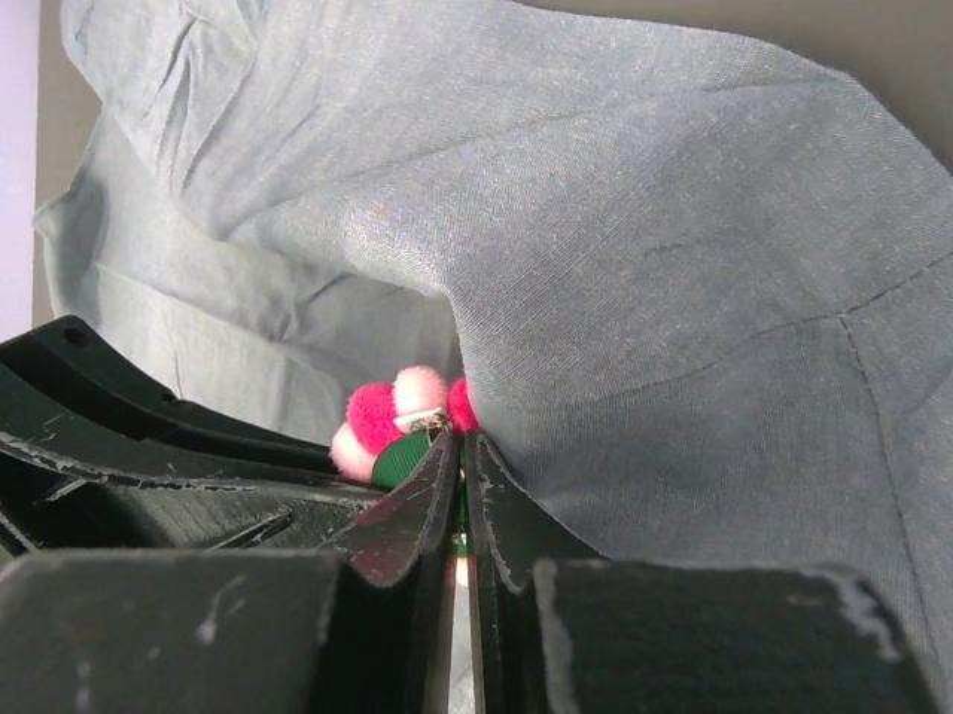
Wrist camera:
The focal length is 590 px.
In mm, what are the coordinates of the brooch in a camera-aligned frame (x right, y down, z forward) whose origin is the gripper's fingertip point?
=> (-20, -6, 5)
